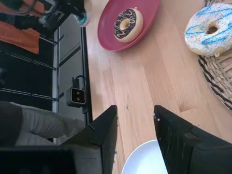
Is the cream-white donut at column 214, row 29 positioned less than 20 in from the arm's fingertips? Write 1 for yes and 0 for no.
1
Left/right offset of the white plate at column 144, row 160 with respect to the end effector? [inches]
right 1.1 in
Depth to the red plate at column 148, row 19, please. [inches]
14.2 in
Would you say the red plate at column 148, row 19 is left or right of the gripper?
right
